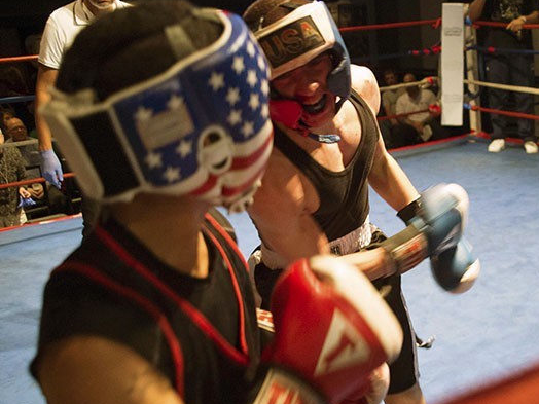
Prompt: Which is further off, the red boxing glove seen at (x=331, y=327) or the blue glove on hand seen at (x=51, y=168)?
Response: the blue glove on hand

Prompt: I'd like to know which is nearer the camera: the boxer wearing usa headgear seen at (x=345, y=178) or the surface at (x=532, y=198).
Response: the boxer wearing usa headgear seen at (x=345, y=178)

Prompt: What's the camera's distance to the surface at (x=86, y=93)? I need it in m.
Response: roughly 1.77 m

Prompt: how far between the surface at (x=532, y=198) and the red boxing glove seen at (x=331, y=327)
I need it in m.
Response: roughly 3.42 m

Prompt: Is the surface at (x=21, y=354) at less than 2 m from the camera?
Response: no

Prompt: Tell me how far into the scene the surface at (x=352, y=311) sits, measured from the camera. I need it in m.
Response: roughly 1.93 m

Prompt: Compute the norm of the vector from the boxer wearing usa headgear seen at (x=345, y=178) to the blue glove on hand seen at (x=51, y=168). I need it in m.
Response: roughly 1.90 m

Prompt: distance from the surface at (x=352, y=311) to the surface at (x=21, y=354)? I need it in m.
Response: roughly 2.29 m

